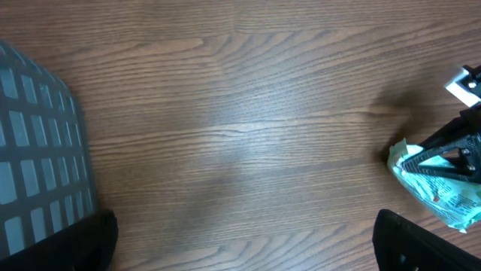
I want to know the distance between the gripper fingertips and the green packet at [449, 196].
315 mm
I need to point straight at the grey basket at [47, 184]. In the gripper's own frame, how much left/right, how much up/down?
left: 158 mm and down: 51 mm
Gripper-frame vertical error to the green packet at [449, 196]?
down: 117 mm
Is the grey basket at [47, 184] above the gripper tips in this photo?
yes
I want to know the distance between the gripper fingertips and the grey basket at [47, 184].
189 mm
